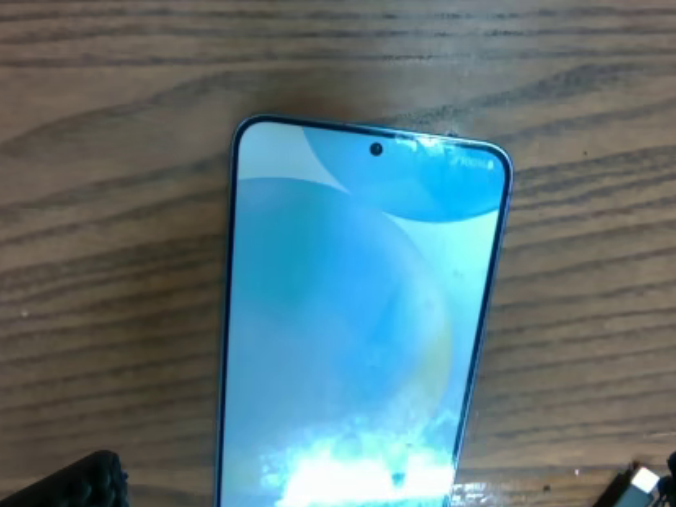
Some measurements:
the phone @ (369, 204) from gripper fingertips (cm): 7.6
